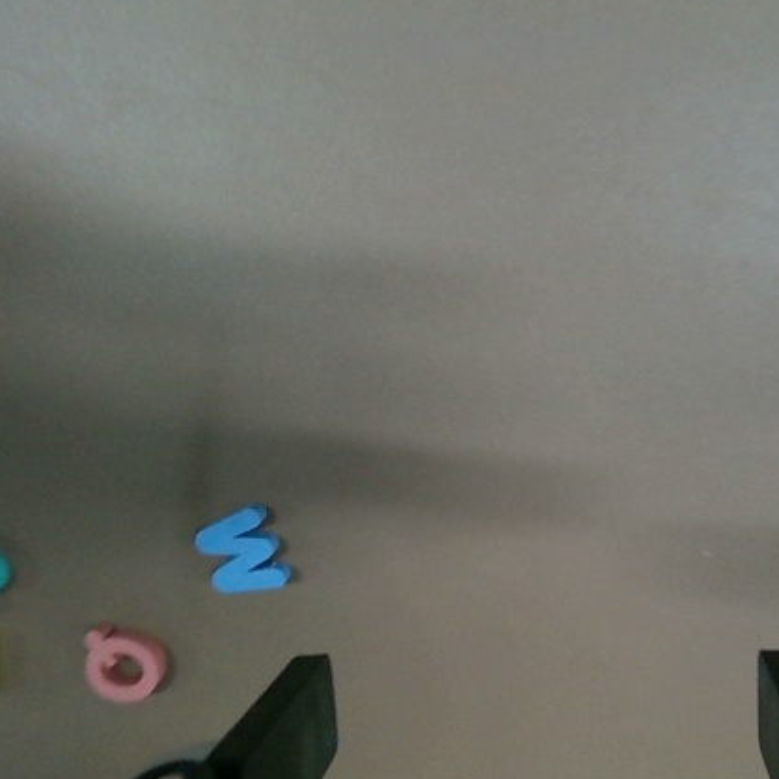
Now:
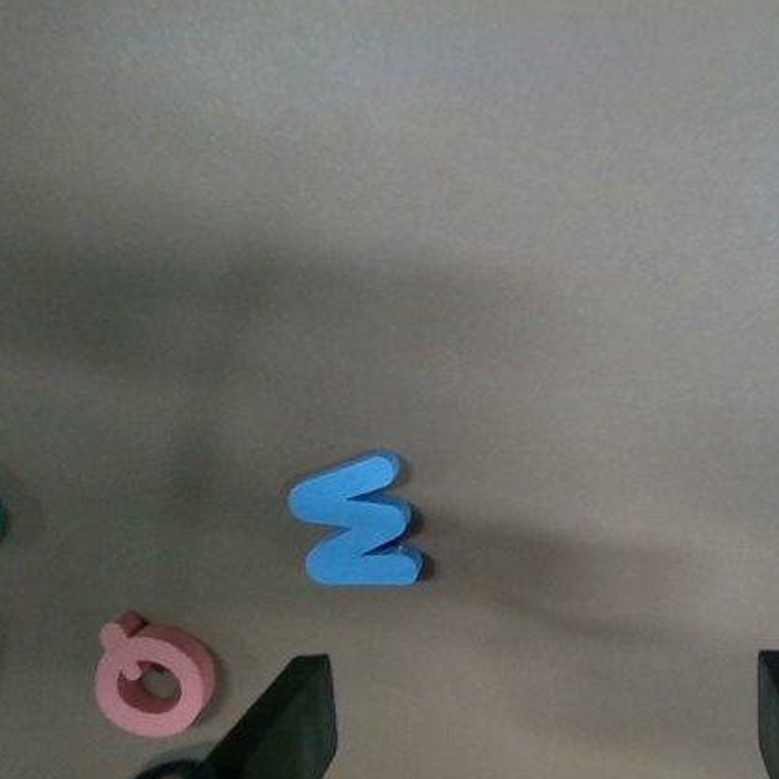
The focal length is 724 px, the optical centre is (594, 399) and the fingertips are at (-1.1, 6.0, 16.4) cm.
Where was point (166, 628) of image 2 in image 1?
[129, 631]
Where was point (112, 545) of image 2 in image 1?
[86, 580]
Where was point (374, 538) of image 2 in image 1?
[254, 560]
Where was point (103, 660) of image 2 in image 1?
[89, 656]
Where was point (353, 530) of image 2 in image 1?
[240, 556]
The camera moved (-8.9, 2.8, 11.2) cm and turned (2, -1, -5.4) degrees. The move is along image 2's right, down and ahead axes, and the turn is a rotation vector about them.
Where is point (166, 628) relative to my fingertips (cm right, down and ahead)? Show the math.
Same point in image 1: (129, 631)
Lens distortion: too large to triangulate
Depth by eye ≈ 21.6 cm
Right of the camera = (x - centre x) · depth / focal length = (166 - 594) · 21.6 / 724 = -12.8 cm
Down from the camera = (y - centre y) · depth / focal length = (628 - 399) · 21.6 / 724 = 6.8 cm
From the fingertips = (right, down, depth) - fingertips = (-12.8, 6.8, 21.6) - (-1.1, 6.0, 16.4) = (-11.7, 0.8, 5.2) cm
Between the fingers? no
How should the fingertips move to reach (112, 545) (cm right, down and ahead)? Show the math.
Same point in image 1: (86, 580)
Lens distortion: small, but the point shifts too little to triangulate reliably
Depth by eye ≈ 21.2 cm
Right of the camera ≈ -14.3 cm
Down from the camera ≈ 4.3 cm
From the fingertips = (right, down, depth) - fingertips = (-14.3, 4.3, 21.2) - (-1.1, 6.0, 16.4) = (-13.2, -1.7, 4.8) cm
Between the fingers? no
